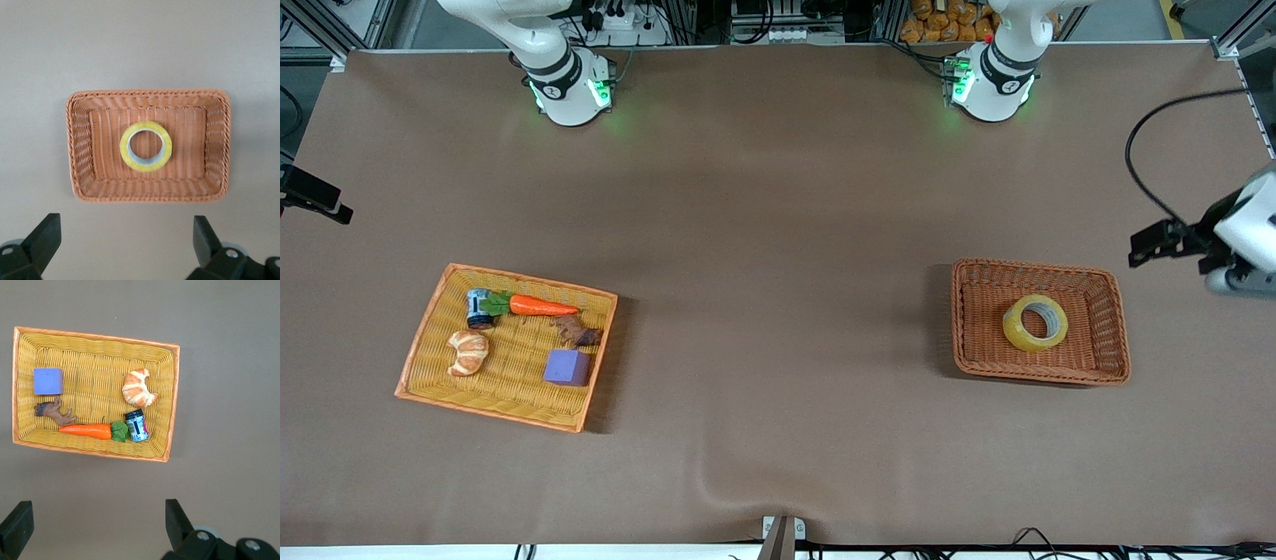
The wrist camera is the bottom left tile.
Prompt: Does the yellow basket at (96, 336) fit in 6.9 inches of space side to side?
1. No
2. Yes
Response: 1

